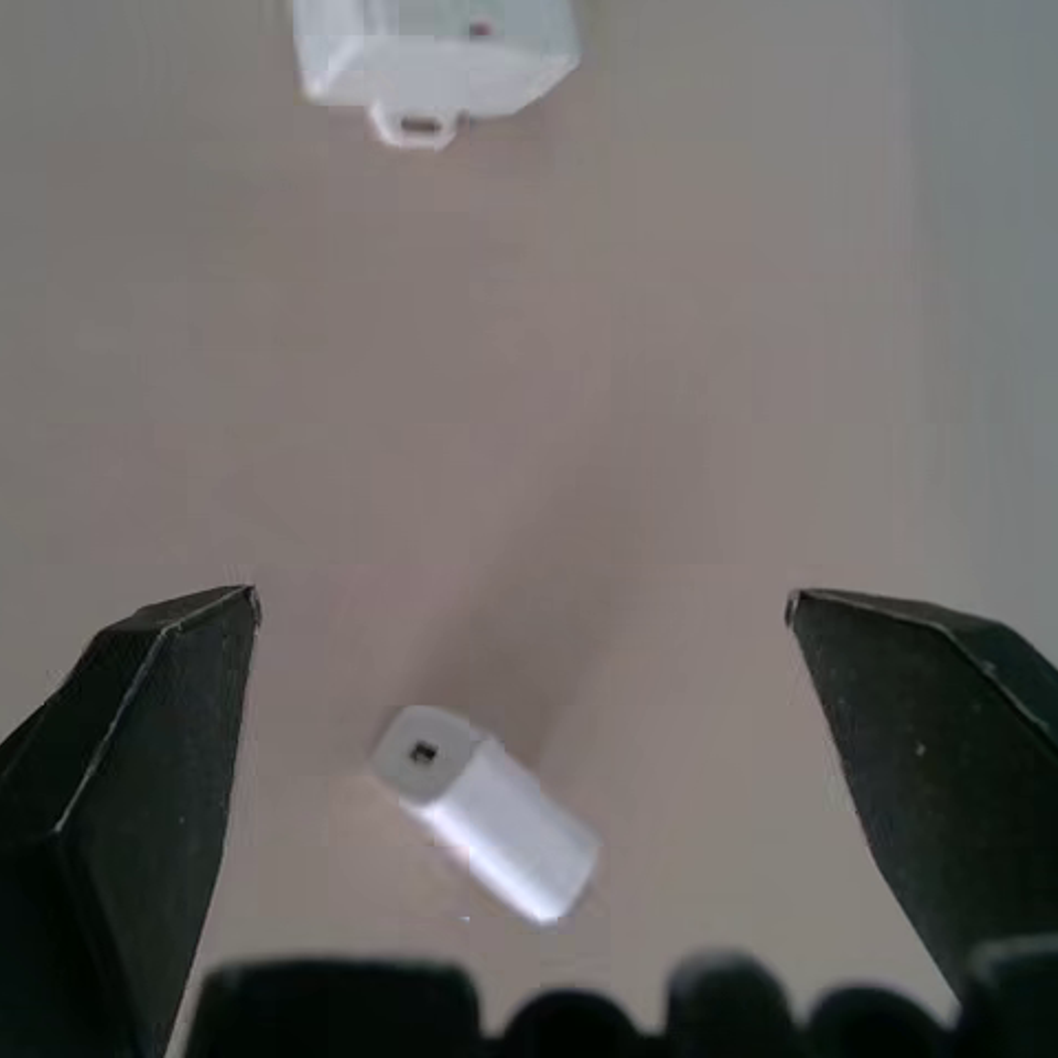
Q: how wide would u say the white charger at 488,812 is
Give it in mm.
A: 29 mm
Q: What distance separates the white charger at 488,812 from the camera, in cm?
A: 21.1 cm
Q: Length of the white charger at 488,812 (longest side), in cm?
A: 6.7 cm
